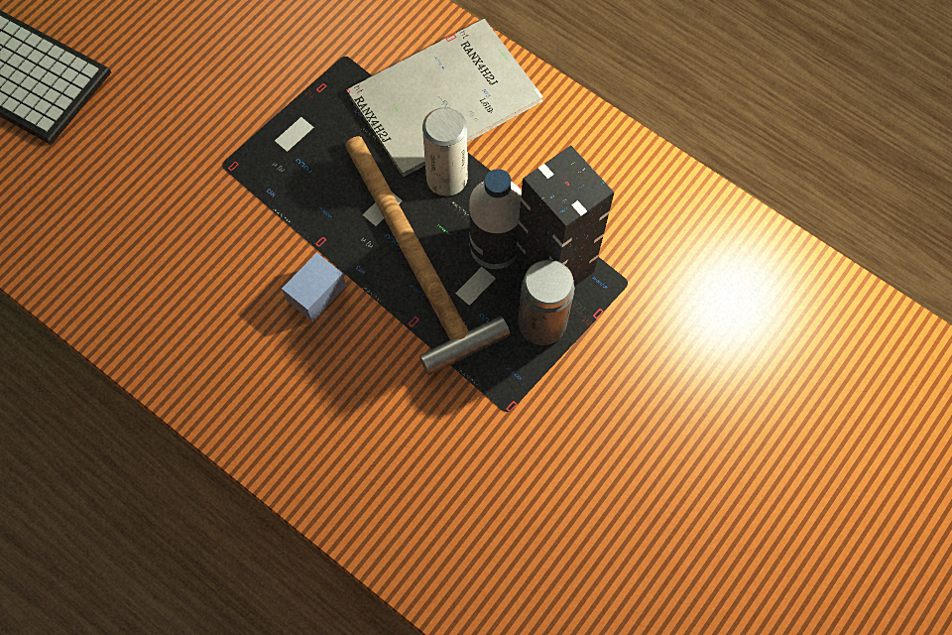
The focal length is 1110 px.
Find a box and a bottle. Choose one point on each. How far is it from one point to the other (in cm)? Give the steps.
Box: pixel (563, 214), depth: about 117.9 cm
Bottle: pixel (495, 220), depth: about 127.3 cm
Difference in the image plane: about 7.1 cm
Depth difference = 127.3 - 117.9 = 9.4 cm
Straight-line distance = sqrt(difference in the image plane^2 + depth difference^2) = sqrt(7.1^2 + 9.4^2) = 11.8 cm
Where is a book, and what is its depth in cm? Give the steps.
Position in the image: (439, 80)
Edges: (374, 133), (513, 58)
Size in pixels = sqrt((513 - 374)^2 + (133 - 58)^2) = 158 px
Physical size: about 21.6 cm
Depth = focal length * physical size / size in pixels = 1110 * 21.6 / 158 = 151.7 cm
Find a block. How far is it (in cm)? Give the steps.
Position in the image: (314, 287)
Edges: (295, 307), (334, 266)
Size in pixels = sqrt((334 - 295)^2 + (307 - 266)^2) = 57 px
Physical size: about 6.9 cm
Depth = focal length * physical size / size in pixels = 1110 * 6.9 / 57 = 134.4 cm
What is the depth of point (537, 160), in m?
1.448
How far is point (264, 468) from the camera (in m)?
1.296
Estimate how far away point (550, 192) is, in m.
1.189
